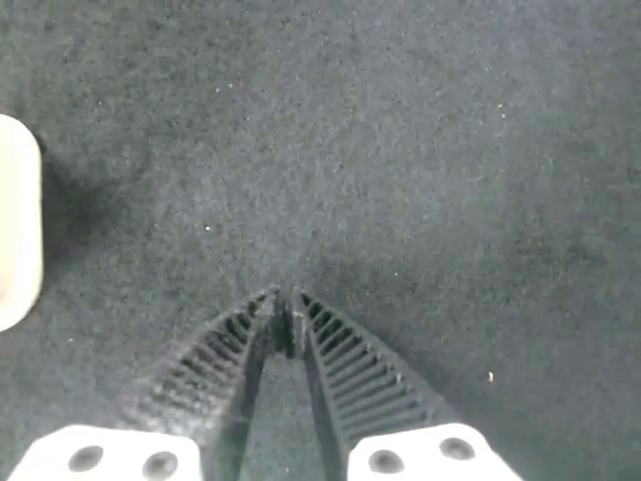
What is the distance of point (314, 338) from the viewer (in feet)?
0.347

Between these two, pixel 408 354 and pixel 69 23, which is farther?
pixel 69 23

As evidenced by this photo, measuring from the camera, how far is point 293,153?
0.144 metres

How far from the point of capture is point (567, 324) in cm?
12.8

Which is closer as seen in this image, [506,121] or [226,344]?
[226,344]

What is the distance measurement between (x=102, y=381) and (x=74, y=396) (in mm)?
10

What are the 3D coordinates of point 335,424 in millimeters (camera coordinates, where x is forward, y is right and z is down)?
(83, 4, 35)

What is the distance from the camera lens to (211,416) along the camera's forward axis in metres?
0.081

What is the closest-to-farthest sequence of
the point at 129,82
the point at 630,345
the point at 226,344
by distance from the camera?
1. the point at 226,344
2. the point at 630,345
3. the point at 129,82

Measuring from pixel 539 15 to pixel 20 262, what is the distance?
0.592 feet

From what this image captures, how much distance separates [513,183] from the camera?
0.440 ft

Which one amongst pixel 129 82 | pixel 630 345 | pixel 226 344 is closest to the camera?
pixel 226 344

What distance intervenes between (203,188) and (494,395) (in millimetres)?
106

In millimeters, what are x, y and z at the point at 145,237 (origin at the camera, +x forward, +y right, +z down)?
(147, -55, 2)

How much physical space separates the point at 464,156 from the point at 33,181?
5.41 inches

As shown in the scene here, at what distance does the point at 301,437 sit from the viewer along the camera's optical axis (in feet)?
0.441

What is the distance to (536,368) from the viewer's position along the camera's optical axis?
128mm

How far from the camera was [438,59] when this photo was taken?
142 mm

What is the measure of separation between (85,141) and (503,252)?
0.453 ft

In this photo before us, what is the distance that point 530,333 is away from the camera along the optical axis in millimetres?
129

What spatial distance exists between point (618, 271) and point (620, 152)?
0.034 m

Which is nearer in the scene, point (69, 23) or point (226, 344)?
point (226, 344)

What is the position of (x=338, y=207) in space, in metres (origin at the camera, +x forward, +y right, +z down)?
(0.140, 0.007, -0.008)
